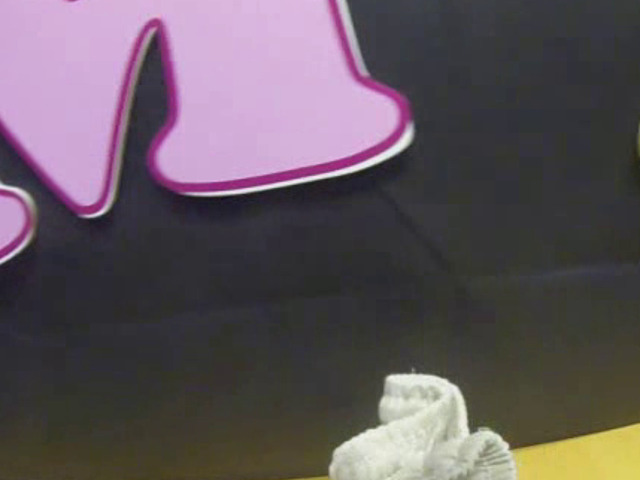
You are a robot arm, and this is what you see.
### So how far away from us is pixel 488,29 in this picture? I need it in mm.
About 318 mm.

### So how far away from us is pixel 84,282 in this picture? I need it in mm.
About 379 mm.

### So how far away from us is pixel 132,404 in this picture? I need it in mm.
About 424 mm.

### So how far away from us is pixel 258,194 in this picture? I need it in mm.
About 357 mm.

